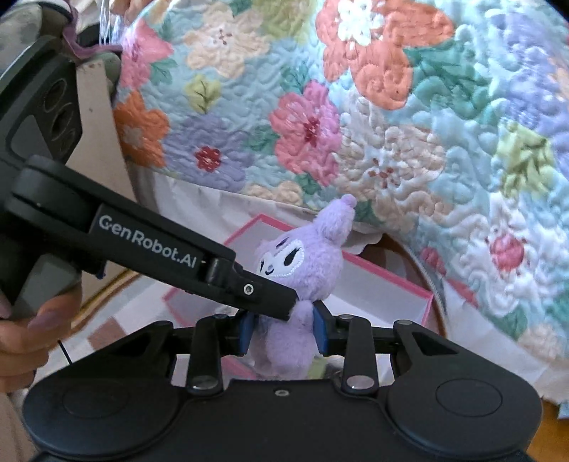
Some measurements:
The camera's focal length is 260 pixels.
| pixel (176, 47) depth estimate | 33 cm. |
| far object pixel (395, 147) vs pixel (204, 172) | Pixel (204, 172). |
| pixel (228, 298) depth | 9 cm. |
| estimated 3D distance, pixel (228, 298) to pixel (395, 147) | 22 cm. |
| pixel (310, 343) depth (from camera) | 12 cm. |
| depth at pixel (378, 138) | 24 cm. |
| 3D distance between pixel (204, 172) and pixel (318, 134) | 21 cm. |
